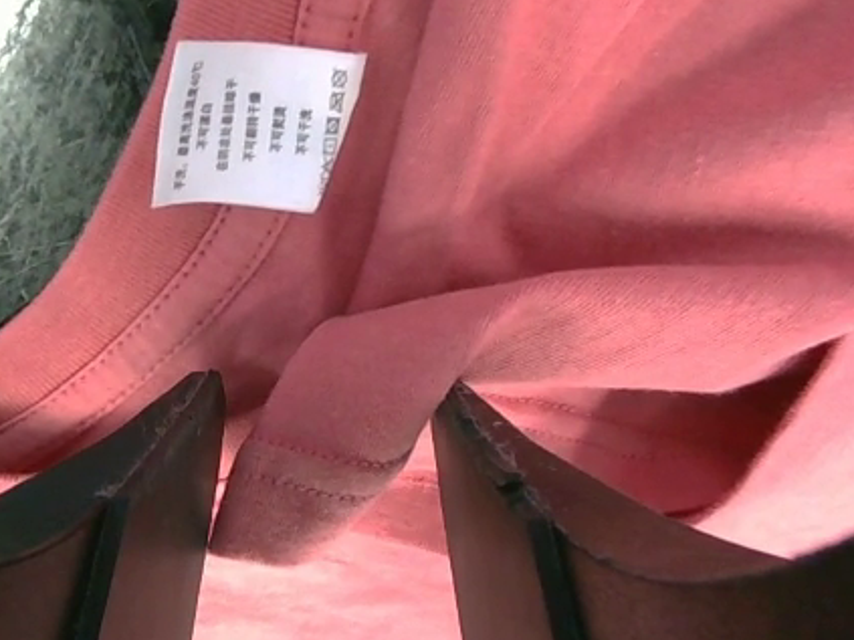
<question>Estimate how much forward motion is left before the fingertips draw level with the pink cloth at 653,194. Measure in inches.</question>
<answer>0.6 in.</answer>
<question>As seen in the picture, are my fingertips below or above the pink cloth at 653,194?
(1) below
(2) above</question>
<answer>(1) below</answer>
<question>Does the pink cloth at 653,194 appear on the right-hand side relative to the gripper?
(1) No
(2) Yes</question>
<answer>(2) Yes</answer>
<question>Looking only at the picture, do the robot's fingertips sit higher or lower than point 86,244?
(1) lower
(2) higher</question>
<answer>(1) lower</answer>
